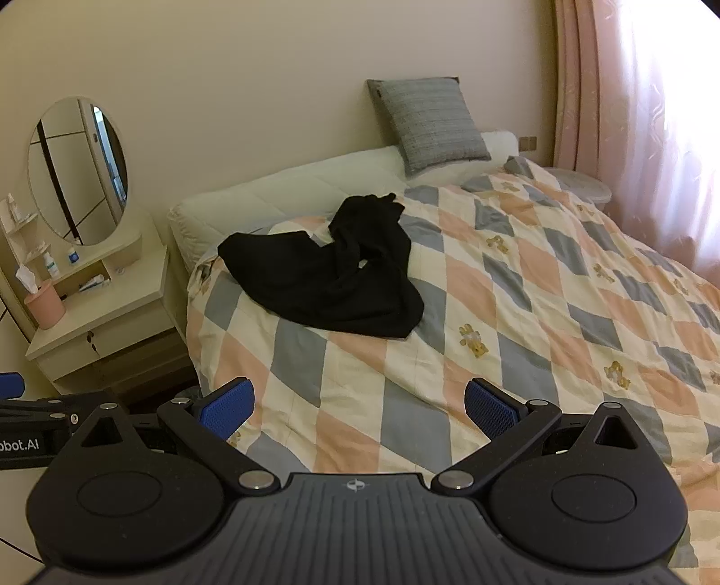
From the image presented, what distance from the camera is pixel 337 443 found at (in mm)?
537

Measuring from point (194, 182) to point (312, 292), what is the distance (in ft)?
2.229

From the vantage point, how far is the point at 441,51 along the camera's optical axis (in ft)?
3.607

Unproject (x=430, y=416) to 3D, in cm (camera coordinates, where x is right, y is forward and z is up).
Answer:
(12.5, 56.1, -19.0)

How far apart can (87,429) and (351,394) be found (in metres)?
0.560

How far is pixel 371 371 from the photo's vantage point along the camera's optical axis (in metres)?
0.628

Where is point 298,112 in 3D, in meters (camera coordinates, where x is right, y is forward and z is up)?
(-0.218, 1.045, 0.694)

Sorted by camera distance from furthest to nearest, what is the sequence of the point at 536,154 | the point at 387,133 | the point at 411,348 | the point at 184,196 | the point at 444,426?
the point at 536,154 → the point at 387,133 → the point at 184,196 → the point at 411,348 → the point at 444,426

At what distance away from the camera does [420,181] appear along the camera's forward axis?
115.2 cm

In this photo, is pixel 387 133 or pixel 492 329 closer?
pixel 492 329

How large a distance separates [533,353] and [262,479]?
0.693 meters

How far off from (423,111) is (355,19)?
46.1cm

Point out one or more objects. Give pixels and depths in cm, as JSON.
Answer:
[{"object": "checked quilt", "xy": [518, 324], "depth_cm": 68.0}]

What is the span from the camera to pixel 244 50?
0.843m

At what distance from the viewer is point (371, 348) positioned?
2.137 ft

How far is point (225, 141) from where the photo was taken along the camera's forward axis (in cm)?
99.0

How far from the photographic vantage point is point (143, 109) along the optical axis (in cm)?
80.1

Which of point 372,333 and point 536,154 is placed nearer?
point 372,333
